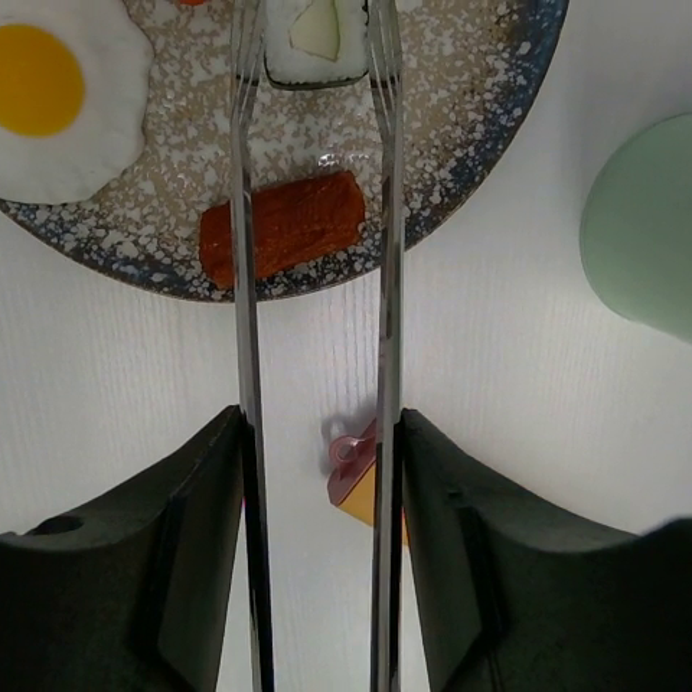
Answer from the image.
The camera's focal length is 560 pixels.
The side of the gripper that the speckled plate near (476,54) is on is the right.
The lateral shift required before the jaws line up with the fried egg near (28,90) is 11.6 cm to the left.
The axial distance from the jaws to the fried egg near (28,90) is 13.2 cm.
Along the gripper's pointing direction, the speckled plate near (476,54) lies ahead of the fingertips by 16.8 cm.
